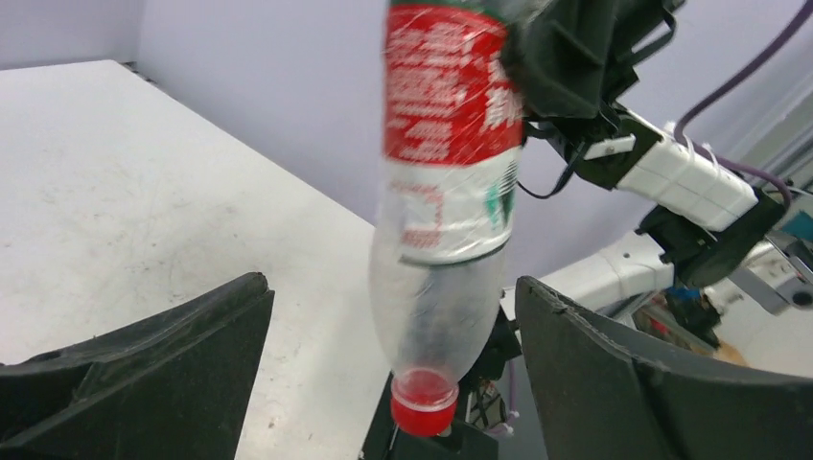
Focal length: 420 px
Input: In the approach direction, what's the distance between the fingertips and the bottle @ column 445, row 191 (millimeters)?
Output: 20
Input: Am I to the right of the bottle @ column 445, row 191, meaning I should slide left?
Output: No
